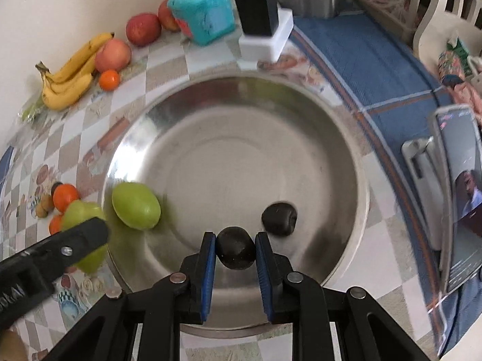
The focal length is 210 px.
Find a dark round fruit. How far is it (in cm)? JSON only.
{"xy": [235, 248], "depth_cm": 11.2}
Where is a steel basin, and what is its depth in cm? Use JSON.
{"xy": [325, 146], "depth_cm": 16.2}
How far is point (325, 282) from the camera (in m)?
0.113
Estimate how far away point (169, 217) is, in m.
0.187
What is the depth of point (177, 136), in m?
0.213
